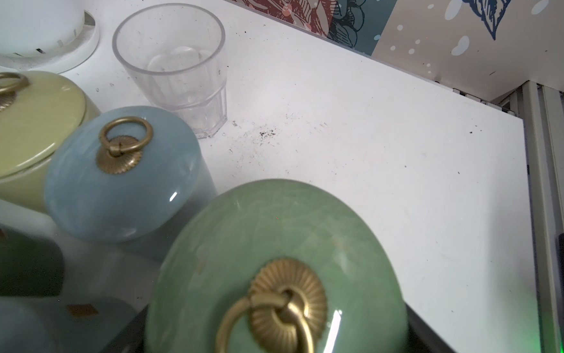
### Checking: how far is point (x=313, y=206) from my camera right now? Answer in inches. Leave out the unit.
3.1

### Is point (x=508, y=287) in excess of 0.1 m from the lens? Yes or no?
Yes

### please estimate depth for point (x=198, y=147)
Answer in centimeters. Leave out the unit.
13.1

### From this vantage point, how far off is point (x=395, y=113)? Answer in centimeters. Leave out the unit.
27.2

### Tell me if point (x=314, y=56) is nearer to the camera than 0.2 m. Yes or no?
No

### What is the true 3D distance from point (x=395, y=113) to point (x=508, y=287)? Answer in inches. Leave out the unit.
7.4

